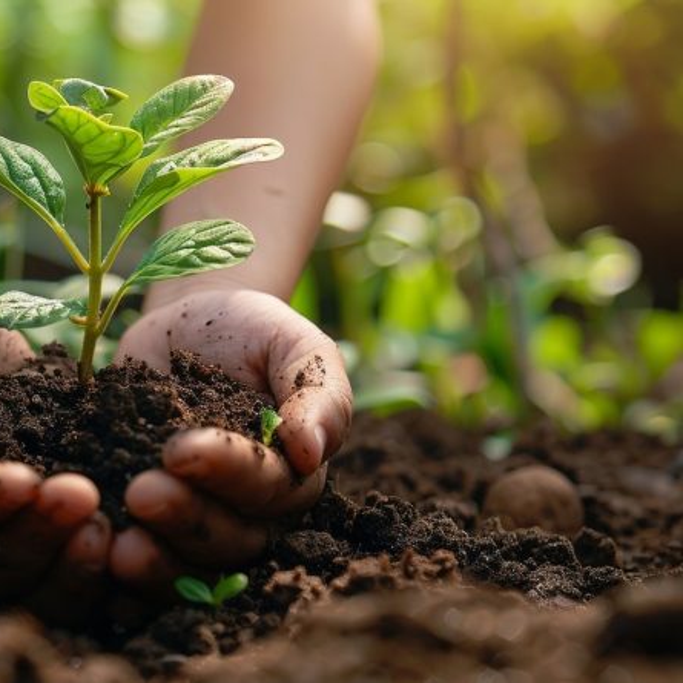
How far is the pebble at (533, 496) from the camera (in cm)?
90.8
